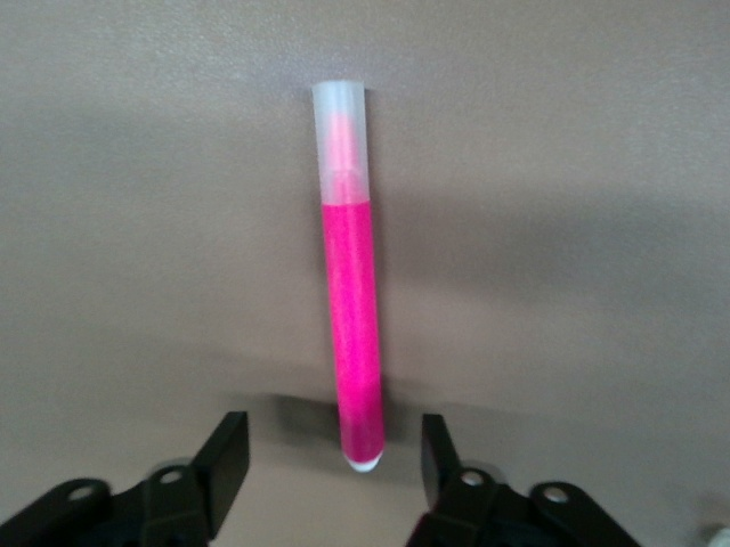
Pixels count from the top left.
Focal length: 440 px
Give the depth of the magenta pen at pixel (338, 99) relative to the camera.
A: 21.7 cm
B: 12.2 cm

B

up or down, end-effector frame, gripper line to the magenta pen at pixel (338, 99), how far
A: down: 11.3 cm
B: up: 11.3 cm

B

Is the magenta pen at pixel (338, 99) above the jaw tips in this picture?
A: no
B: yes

B

